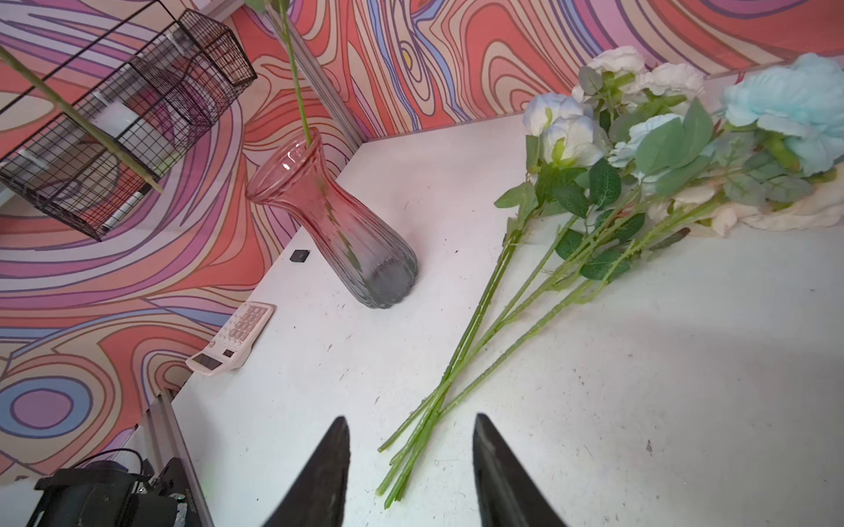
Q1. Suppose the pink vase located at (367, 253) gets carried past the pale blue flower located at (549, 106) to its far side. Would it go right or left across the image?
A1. right

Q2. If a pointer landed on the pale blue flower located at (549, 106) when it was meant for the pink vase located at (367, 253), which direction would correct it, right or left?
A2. left

